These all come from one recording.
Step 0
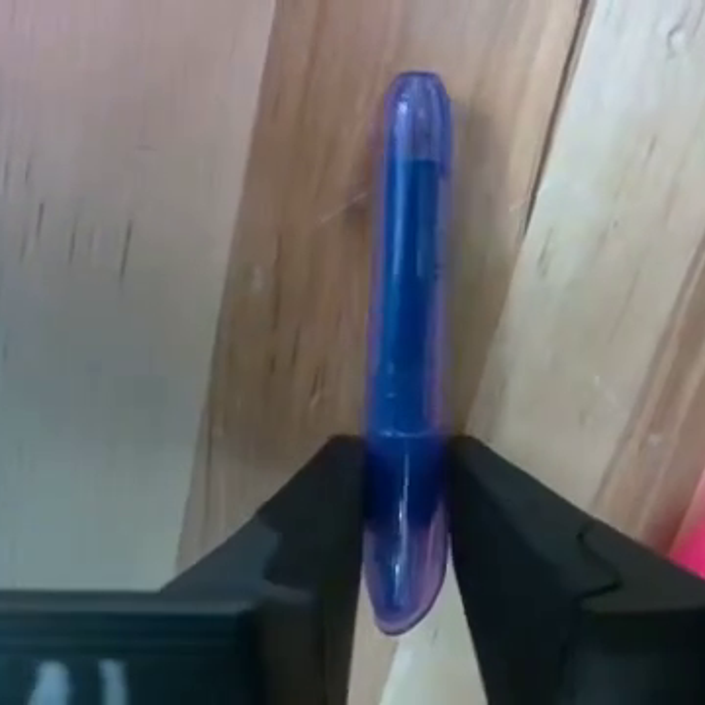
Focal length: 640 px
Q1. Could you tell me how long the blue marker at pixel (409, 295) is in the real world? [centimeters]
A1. 8.1 cm

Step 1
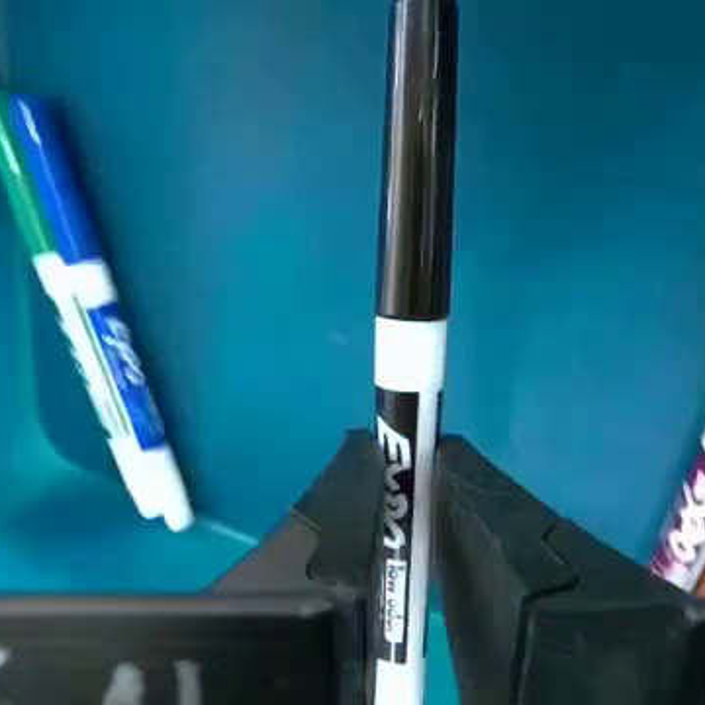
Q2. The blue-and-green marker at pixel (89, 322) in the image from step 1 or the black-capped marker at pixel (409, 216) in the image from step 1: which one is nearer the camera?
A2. the black-capped marker

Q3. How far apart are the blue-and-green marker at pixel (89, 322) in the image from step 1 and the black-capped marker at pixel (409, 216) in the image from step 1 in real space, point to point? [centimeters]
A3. 12.4 cm

